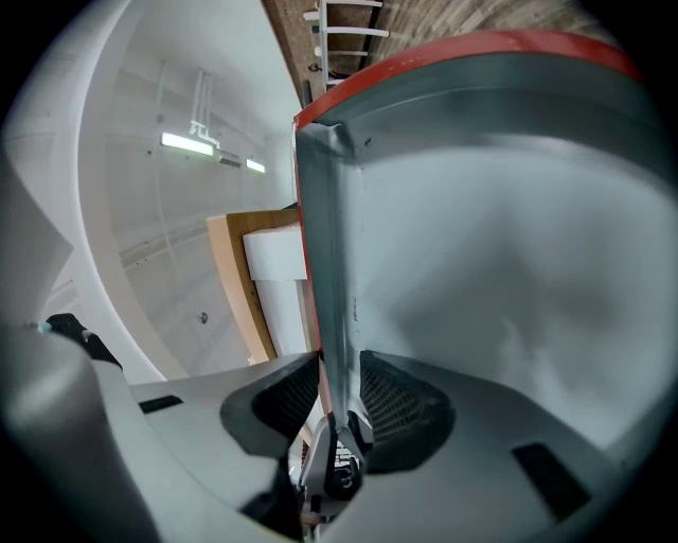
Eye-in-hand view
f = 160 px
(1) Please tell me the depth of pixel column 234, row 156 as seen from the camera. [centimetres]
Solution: About 274.9cm.
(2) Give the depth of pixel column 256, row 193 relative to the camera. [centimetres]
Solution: Somewhere near 506.9cm.
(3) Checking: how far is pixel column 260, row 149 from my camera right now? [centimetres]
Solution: It's about 407.3cm away.
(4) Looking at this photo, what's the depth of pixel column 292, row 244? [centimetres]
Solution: It's roughly 14.8cm from the lens.
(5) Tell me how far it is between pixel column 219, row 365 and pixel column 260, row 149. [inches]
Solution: Somewhere around 249.7in.
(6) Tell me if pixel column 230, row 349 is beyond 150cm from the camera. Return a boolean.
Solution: true
